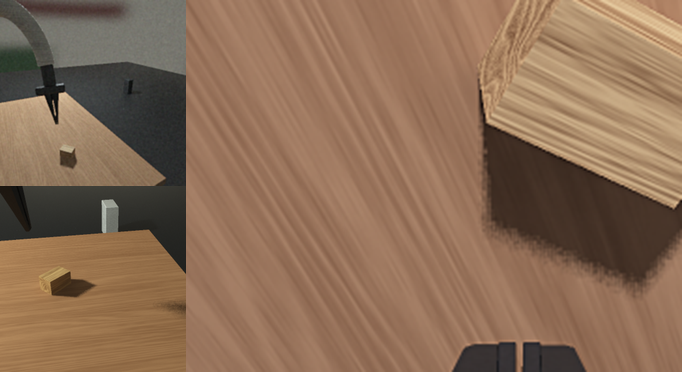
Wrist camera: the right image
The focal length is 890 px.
(1) Depth to the block at [609, 83], please. Report lengths in centimetres. Format: JSON
Solution: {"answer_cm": 20.0}
(2) How far away from the viewer does the point at [520, 201] sit? Report lengths in centimetres. Format: JSON
Solution: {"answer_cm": 25.4}
(3) Camera distance of the point at [641, 92]? Report lengths in centimetres. Format: JSON
Solution: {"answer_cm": 20.2}
(4) Length of the straight line joining the block at [609, 83] and the point at [641, 92]? Report lengths in centimetres. Format: JSON
Solution: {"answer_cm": 0.8}
(5) At what distance from the camera does the point at [665, 272] appear? Report lengths in centimetres. Format: JSON
Solution: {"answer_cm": 27.0}
(6) I need the actual distance from the point at [520, 201] to the point at [665, 272], not the on-screen one. Report lengths in centimetres. Format: JSON
Solution: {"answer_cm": 5.5}
(7) What depth would a depth sensor at the camera report for the point at [441, 343]? Report lengths in centimetres. Format: JSON
Solution: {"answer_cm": 28.2}
